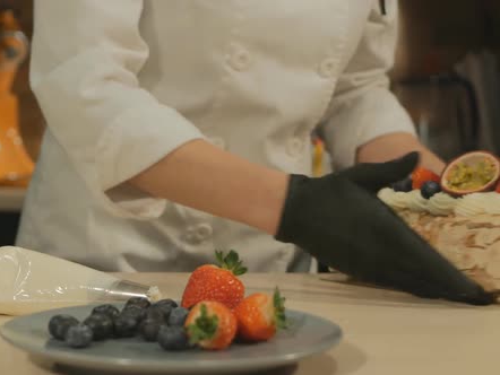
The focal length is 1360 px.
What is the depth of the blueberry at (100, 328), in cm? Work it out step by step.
Endpoints: (83, 323), (113, 323)
Physical size ~ 2.1 cm
Apparent size = 113 - 83 = 30 px
Depth = focal length * physical size / apparent size = 1360 * 2.1 / 30 = 95.2 cm
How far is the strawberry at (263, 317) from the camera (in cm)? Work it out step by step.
Endpoints: (260, 292), (260, 341)
Physical size ~ 3.4 cm
Apparent size = 341 - 292 = 49 px
Depth = focal length * physical size / apparent size = 1360 * 3.4 / 49 = 94.4 cm
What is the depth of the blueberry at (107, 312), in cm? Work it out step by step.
Endpoints: (93, 307), (119, 313)
Physical size ~ 1.9 cm
Apparent size = sqrt((119 - 93)**2 + (313 - 307)**2) = 27 px
Depth = focal length * physical size / apparent size = 1360 * 1.9 / 27 = 95.7 cm
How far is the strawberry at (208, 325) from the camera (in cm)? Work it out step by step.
Endpoints: (184, 325), (237, 325)
Physical size ~ 3.5 cm
Apparent size = 237 - 184 = 53 px
Depth = focal length * physical size / apparent size = 1360 * 3.5 / 53 = 89.8 cm
